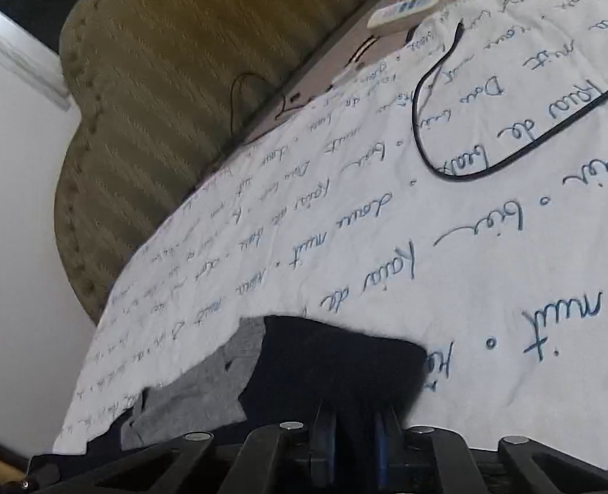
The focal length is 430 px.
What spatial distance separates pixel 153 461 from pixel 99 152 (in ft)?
3.21

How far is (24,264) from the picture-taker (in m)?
0.89

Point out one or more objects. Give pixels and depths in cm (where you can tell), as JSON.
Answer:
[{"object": "white script-printed bedspread", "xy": [561, 221], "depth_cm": 16.6}, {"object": "navy-and-grey garment", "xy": [335, 365]}]

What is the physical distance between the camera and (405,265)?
0.751ft

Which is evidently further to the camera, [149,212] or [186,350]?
[149,212]

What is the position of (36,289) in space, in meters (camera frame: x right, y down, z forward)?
(-0.659, 0.079, 0.905)

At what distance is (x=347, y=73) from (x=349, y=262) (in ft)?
1.67

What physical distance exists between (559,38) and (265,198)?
1.053 ft

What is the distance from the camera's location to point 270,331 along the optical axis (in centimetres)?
28.0

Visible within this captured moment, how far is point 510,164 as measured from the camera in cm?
21.4

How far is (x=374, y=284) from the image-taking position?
0.24m

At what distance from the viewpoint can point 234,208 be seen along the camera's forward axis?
512 millimetres

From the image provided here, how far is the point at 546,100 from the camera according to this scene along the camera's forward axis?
0.726ft

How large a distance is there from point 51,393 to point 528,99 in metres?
1.15

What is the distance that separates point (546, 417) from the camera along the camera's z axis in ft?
0.40

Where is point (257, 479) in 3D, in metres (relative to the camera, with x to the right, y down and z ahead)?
(-0.009, 0.041, 0.069)

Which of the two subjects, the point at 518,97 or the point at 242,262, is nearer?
the point at 518,97

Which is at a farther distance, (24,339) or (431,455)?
(24,339)
